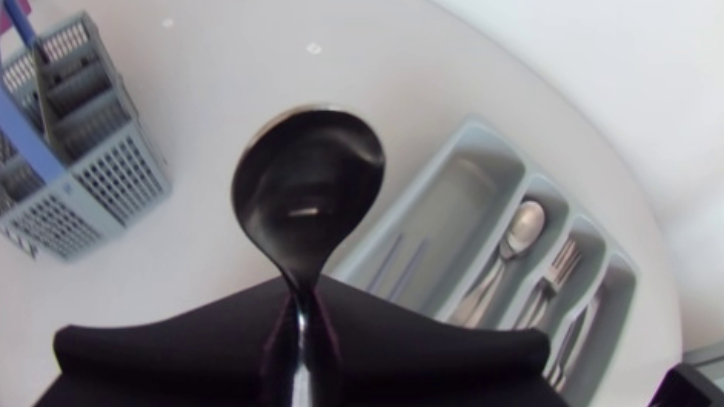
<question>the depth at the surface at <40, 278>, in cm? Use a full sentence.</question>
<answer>The surface at <40, 278> lies at roughly 23.8 cm from the camera.</answer>
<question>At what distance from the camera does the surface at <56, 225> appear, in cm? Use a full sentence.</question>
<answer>From the viewpoint of this photo, the surface at <56, 225> is 20.2 cm away.</answer>
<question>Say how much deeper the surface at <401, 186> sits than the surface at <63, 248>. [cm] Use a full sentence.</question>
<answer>From the viewpoint, the surface at <401, 186> is farther than the surface at <63, 248> by approximately 13.1 cm.</answer>
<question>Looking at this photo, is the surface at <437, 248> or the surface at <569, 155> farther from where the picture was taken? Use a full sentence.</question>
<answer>Looking at the surface at <437, 248> and the surface at <569, 155>, the one further back is the surface at <569, 155>.</answer>
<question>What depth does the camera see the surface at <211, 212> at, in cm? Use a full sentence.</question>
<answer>The surface at <211, 212> lies at roughly 31.0 cm from the camera.</answer>
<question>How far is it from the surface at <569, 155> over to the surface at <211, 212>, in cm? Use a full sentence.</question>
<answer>distance from the surface at <569, 155> to the surface at <211, 212> is roughly 46.8 cm</answer>
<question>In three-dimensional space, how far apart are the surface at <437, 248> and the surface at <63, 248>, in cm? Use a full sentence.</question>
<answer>A string stretched from the surface at <437, 248> to the surface at <63, 248> would measure 35.7 cm.</answer>
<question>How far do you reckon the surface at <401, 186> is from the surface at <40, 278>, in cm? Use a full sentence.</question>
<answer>The actual distance between the surface at <401, 186> and the surface at <40, 278> is close to 39.6 cm.</answer>
